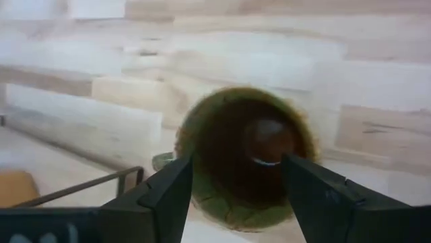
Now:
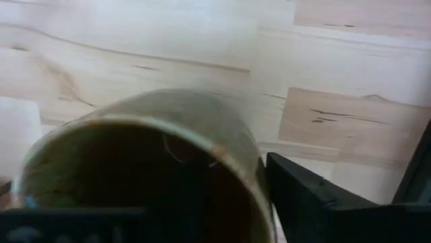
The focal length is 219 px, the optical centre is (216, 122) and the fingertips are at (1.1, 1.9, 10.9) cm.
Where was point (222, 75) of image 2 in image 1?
[289, 95]
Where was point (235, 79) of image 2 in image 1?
[298, 98]
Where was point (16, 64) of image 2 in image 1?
[155, 90]
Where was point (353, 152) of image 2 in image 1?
[406, 161]
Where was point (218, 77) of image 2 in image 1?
[286, 96]
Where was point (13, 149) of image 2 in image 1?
[143, 144]
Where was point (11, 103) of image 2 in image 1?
[147, 115]
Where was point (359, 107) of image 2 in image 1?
[407, 121]
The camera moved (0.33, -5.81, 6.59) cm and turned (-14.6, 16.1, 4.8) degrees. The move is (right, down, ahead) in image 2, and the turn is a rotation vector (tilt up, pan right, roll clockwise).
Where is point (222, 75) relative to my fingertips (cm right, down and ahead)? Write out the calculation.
In image 1: (289, 95)
Lens distortion: small
Corrected for the turn = (289, 95) rotated by (14.6, -16.1, -4.8) degrees = (222, 34)
Shift in y = 34 - 75 = -41 px
Pixels from centre = 34 - 122 = -88 px
Depth = (focal length * move down - pixels from centre * move ahead) / shift = (219 * (-5.81) - (-88) * 6.59) / (-41) = (-1272.39 - (-579.92)) / (-41) = -692.47 / (-41) = 16.9 cm
Right of the camera = (x - centre x) * depth / focal length = (222 - 216) * 16.9 / 219 = 0.5 cm
Down from the camera = (y - centre y) * depth / focal length = (75 - 122) * 16.9 / 219 = -3.6 cm
From the fingertips = (right, down, depth) - fingertips = (0.5, -3.6, 16.9) - (1.1, 1.9, 10.9) = (-0.6, -5.5, 6.0) cm
If I closed now, would that point be between the fingertips? no
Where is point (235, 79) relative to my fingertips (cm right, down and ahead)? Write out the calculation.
In image 1: (298, 98)
Lens distortion: small
Corrected for the turn = (298, 98) rotated by (14.6, -16.1, -4.8) degrees = (231, 37)
Shift in y = 37 - 79 = -42 px
Pixels from centre = 37 - 122 = -85 px
Depth = (focal length * move down - pixels from centre * move ahead) / shift = (219 * (-5.81) - (-85) * 6.59) / (-42) = (-1272.39 - (-560.15)) / (-42) = -712.24 / (-42) = 17.0 cm
Right of the camera = (x - centre x) * depth / focal length = (235 - 216) * 17.0 / 219 = 1.5 cm
Down from the camera = (y - centre y) * depth / focal length = (79 - 122) * 17.0 / 219 = -3.3 cm
From the fingertips = (right, down, depth) - fingertips = (1.5, -3.3, 17.0) - (1.1, 1.9, 10.9) = (0.4, -5.2, 6.1) cm
If I closed now, would that point be between the fingertips? no
